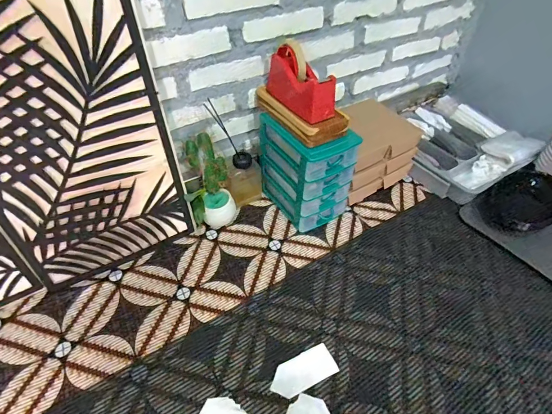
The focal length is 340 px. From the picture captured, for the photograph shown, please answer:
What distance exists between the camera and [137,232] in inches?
27.05

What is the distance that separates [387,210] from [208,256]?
43.1cm

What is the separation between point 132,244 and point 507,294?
0.741 meters

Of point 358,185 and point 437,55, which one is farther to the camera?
point 437,55

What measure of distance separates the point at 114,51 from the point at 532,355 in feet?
2.721

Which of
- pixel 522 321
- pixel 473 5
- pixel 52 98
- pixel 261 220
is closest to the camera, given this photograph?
pixel 52 98

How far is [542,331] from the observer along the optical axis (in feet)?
1.950

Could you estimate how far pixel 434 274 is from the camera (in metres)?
0.690

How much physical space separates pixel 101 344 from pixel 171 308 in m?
0.125

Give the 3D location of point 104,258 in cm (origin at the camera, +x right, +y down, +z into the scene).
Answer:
(-34.1, 10.2, 67.6)

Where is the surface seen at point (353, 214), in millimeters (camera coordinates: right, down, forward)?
(184, 19, 805)

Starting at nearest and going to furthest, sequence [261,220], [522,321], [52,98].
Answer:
[52,98] < [522,321] < [261,220]

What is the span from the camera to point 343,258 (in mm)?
717

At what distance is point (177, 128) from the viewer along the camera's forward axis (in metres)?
0.684

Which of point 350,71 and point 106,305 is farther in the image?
point 350,71

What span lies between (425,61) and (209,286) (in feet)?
2.861

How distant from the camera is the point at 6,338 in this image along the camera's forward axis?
58.5 cm

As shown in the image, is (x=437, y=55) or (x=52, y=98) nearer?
(x=52, y=98)

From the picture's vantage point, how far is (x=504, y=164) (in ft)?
2.728

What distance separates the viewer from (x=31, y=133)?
0.511 meters

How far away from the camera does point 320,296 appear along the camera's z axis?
0.652 metres

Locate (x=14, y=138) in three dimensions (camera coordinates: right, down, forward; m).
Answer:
(-0.386, -0.101, 0.503)

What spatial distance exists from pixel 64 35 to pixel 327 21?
502mm
